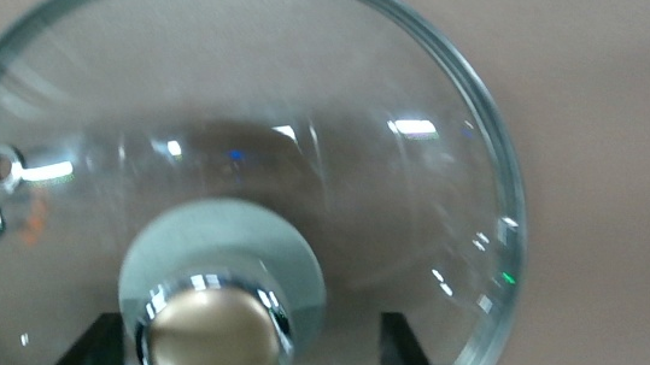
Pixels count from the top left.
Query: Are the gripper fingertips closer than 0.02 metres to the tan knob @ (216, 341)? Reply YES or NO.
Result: NO.
